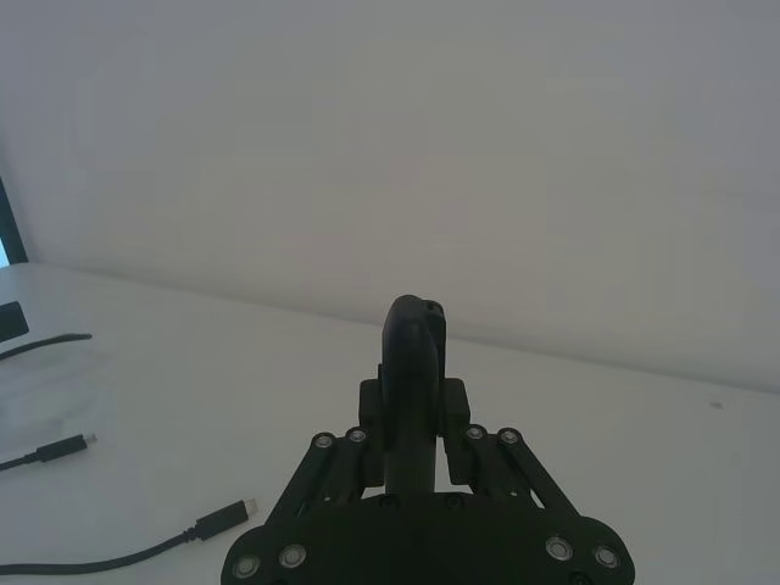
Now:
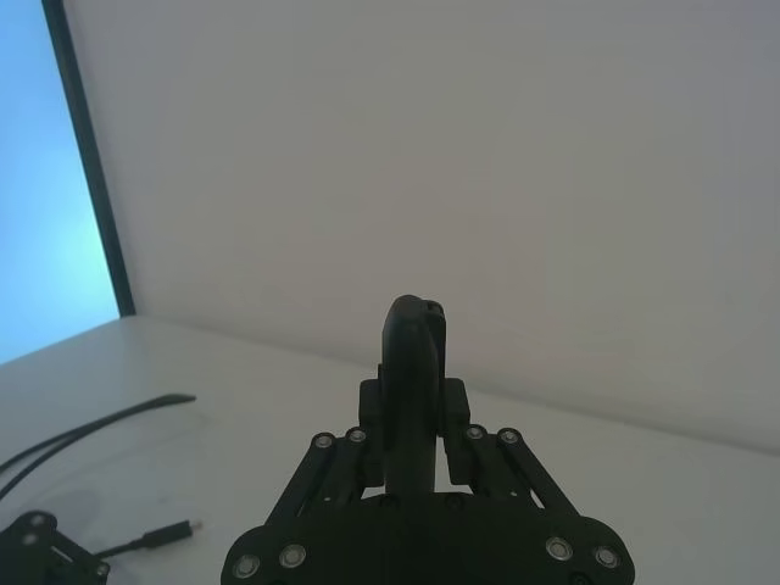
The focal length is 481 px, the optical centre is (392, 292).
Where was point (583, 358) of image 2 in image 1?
[455, 292]
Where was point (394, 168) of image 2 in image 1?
[284, 115]
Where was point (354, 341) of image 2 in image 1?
[253, 283]
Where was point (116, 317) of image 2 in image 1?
[6, 264]
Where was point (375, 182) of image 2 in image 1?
[268, 128]
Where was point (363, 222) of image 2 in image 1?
[258, 167]
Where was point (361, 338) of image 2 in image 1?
[260, 280]
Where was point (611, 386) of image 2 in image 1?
[478, 316]
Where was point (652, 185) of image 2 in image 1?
[507, 137]
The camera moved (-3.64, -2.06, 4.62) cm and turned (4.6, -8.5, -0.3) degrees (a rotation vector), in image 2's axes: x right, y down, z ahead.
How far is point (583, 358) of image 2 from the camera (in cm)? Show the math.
Match in image 1: (455, 292)
Lens distortion: small
With the camera's turn undone = (455, 292) rotated by (-4.6, 8.5, 0.3) degrees = (530, 332)
Parallax in x = 530 - 583 = -53 px
Pixels from centre = 530 - 392 = 138 px
Depth = (focal length · move right - pixels from centre · move ahead) / parallax = (481 · (-3.64) - 138 · 4.62) / (-53) = (-1750.84 - 637.56) / (-53) = -2388.4 / (-53) = 45.1 cm
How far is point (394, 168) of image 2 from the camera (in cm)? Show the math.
Match in image 1: (284, 115)
Lens distortion: small
With the camera's turn undone = (284, 115) rotated by (-4.6, 8.5, 0.3) degrees = (360, 161)
Parallax in x = 360 - 394 = -34 px
Pixels from centre = 360 - 392 = -32 px
Depth = (focal length · move right - pixels from centre · move ahead) / parallax = (481 · (-3.64) - (-32) · 4.62) / (-34) = (-1750.84 - (-147.84)) / (-34) = -1603 / (-34) = 47.1 cm
